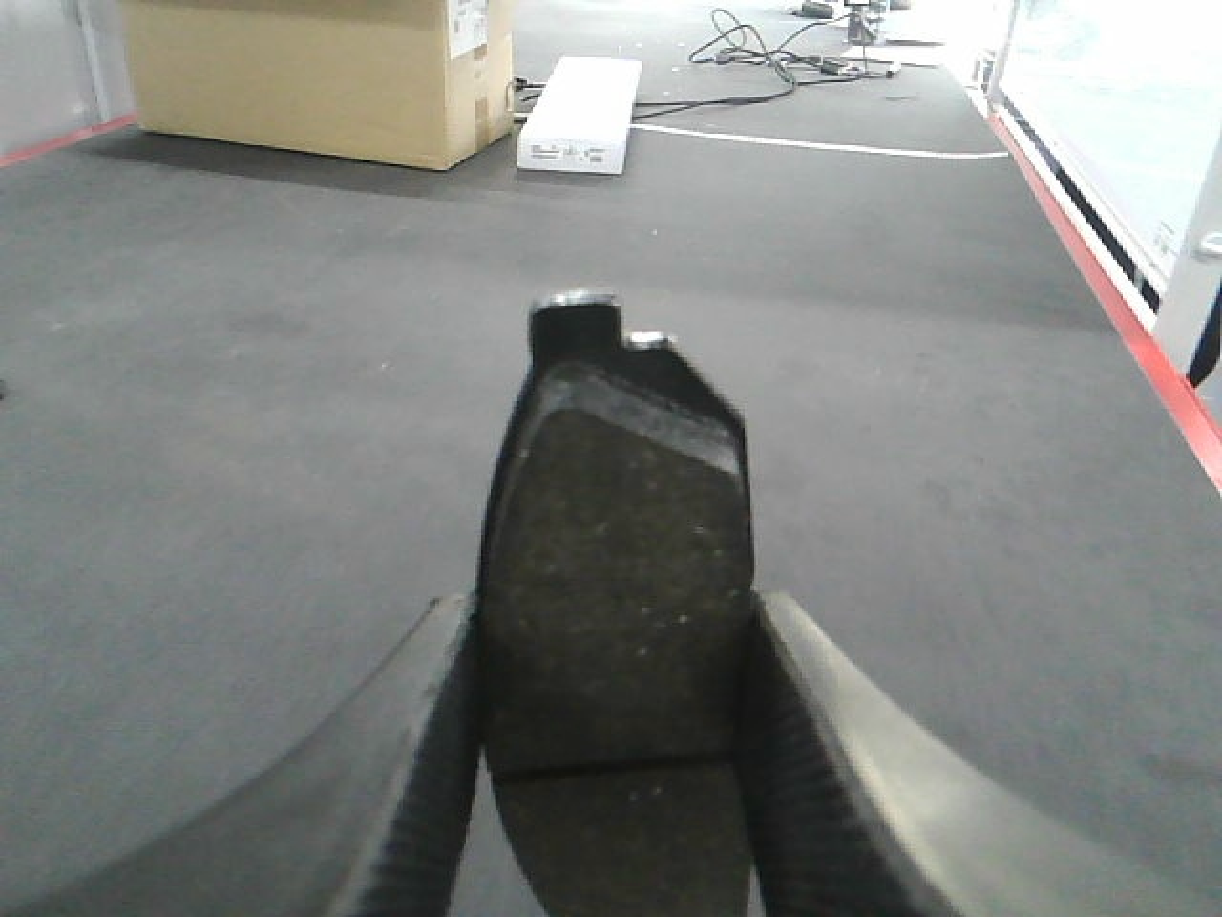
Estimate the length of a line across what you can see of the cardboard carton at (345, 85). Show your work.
Actual span: about 50.6 cm
Endpoints: (132, 85), (512, 85)
Apparent span = 512 - 132 = 380 px
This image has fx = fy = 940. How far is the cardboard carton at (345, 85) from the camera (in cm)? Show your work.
Distance = focal length * actual span / apparent span = 940 * 50.6 / 380 = 125.2 cm
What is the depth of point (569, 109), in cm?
134.4
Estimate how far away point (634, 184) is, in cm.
121.6
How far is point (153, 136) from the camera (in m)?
1.299
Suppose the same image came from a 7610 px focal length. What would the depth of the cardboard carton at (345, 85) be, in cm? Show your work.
Distance = focal length * actual span / apparent span = 7610 * 50.6 / 380 = 1013.3 cm
